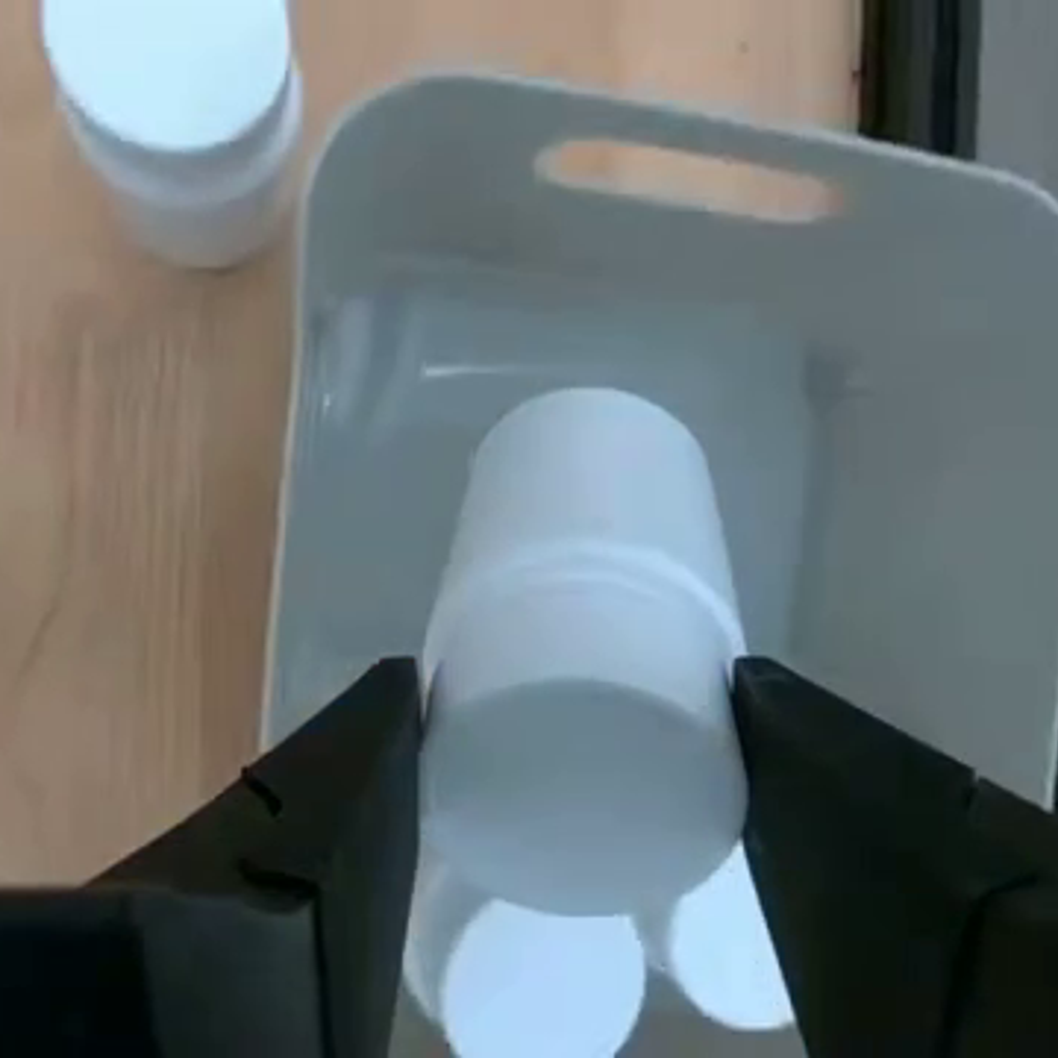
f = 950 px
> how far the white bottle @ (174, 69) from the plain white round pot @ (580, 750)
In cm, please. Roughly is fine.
12 centimetres
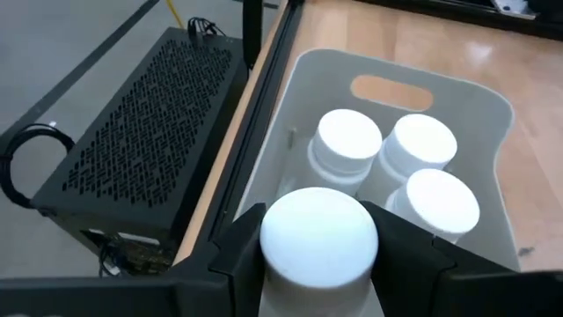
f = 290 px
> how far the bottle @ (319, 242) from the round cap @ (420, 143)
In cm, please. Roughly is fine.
10 centimetres
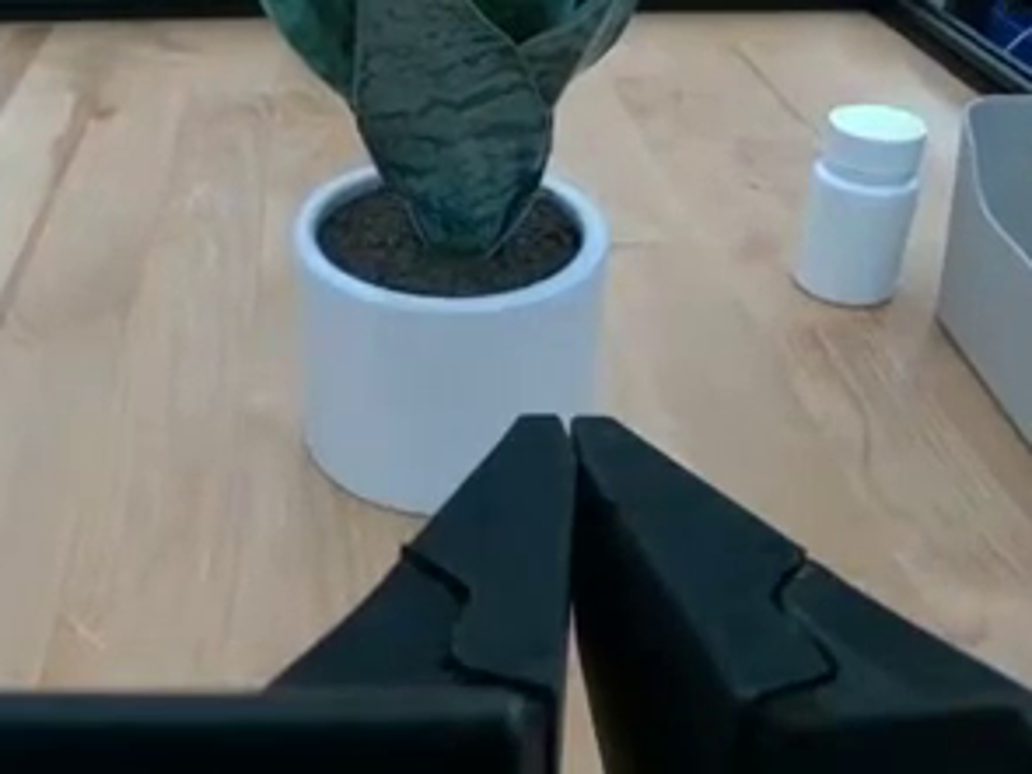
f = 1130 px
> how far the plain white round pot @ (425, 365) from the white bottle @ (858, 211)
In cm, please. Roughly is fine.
20 centimetres
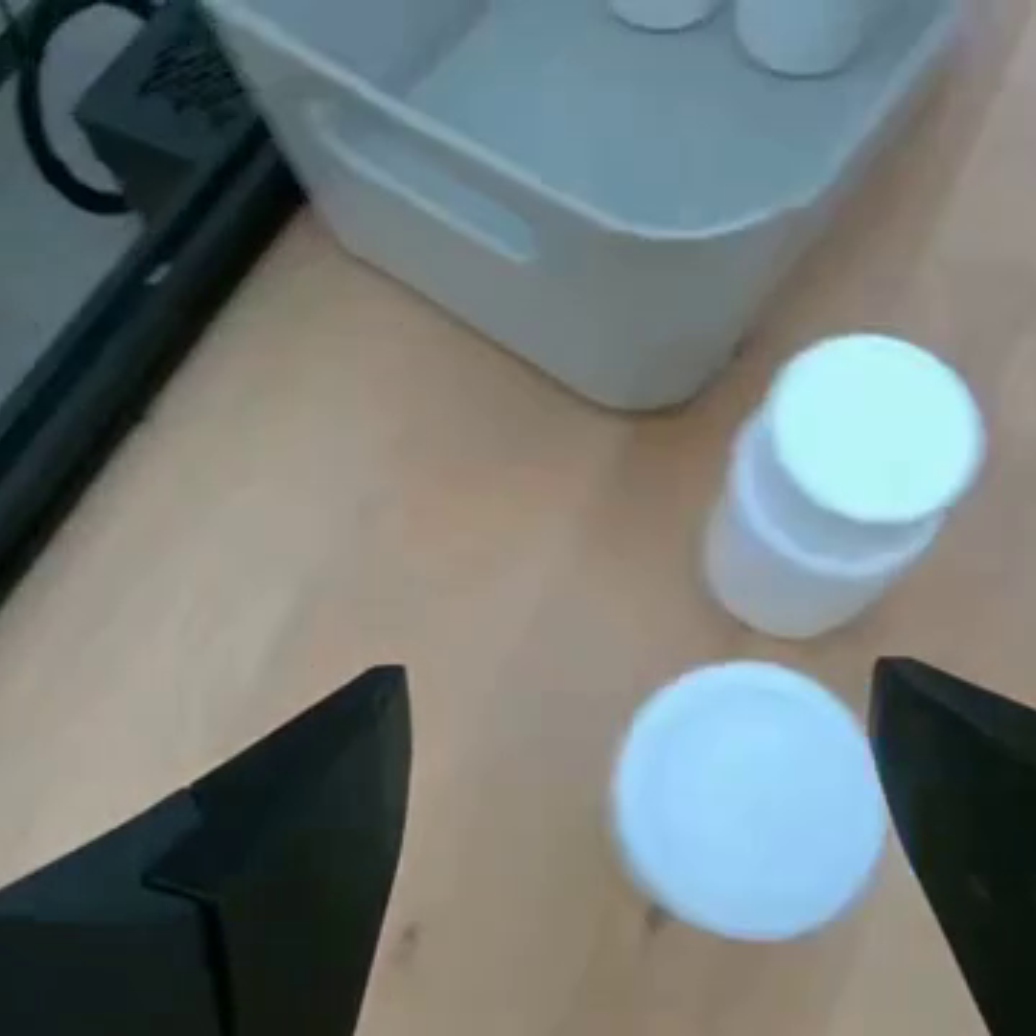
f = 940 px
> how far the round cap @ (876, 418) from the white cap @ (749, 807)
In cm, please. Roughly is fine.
7 centimetres
